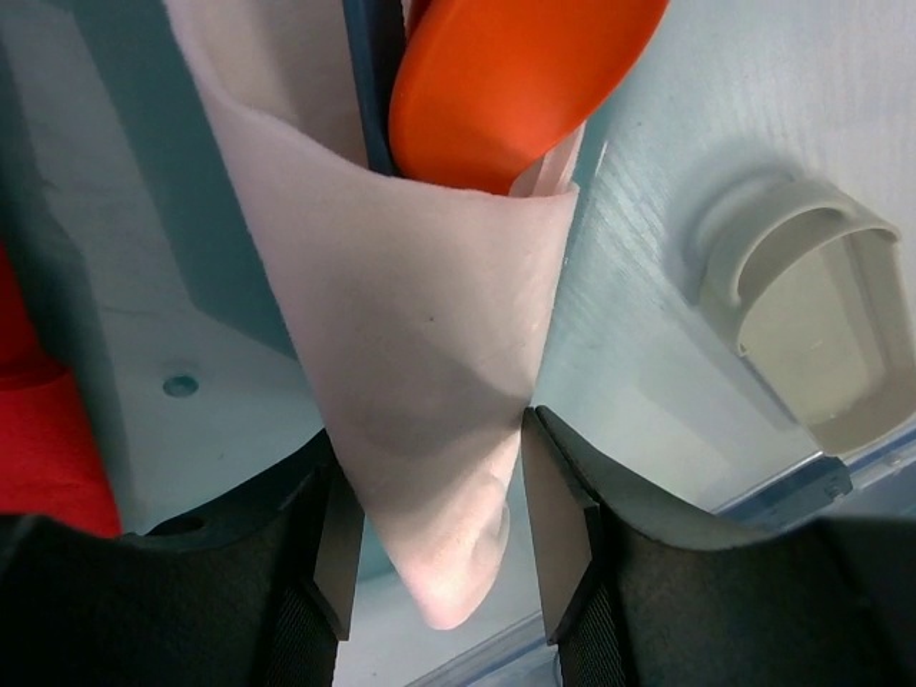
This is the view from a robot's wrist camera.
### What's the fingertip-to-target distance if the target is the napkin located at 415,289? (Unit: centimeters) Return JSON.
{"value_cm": 6.6}

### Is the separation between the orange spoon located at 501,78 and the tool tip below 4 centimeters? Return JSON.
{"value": false}

